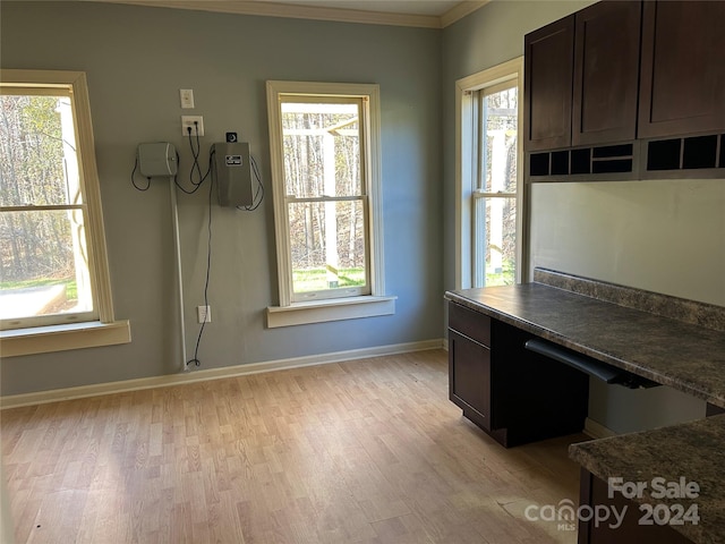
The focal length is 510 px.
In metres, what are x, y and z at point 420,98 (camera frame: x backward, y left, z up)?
(-4.00, -0.46, 1.36)

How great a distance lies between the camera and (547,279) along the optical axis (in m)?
2.97

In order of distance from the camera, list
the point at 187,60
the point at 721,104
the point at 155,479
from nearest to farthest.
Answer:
1. the point at 721,104
2. the point at 155,479
3. the point at 187,60

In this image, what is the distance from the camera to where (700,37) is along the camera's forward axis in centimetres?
163

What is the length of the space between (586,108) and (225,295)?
2.64m

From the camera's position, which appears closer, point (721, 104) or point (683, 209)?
point (721, 104)

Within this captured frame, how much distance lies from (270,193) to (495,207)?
1.63m

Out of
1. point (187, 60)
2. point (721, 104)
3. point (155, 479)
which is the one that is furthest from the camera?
point (187, 60)

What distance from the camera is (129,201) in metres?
3.43

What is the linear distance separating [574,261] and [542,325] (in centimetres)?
78

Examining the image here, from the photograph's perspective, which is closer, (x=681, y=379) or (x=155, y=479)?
(x=681, y=379)

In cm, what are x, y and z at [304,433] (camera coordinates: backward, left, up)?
(-291, 33, -92)

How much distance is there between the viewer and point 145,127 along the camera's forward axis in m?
3.40

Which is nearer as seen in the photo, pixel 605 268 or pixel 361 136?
pixel 605 268

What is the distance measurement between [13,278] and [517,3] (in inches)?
143

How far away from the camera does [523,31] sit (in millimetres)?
3025

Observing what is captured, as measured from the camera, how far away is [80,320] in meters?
3.51

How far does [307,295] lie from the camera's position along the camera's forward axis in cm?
398

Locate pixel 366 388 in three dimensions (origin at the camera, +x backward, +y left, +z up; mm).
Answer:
(-3543, -28, -807)

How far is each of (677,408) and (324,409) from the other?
1916 mm

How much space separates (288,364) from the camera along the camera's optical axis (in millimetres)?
3955

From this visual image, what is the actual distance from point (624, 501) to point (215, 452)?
219cm

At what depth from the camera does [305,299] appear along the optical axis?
3.97 m
